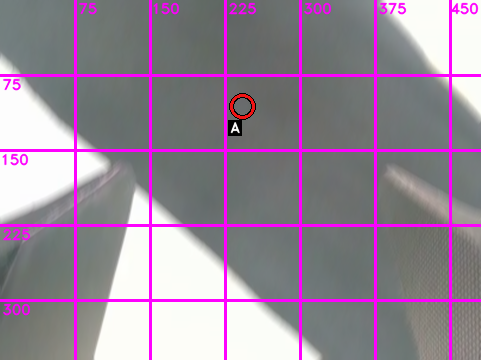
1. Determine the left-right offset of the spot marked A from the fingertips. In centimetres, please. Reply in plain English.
Taken left-right from the claw, the spot marked A is located 0.9 cm to the left.
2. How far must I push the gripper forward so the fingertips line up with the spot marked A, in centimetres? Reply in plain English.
Along the tool axis, the spot marked A sits beyond the tool tip by 12.6 cm.
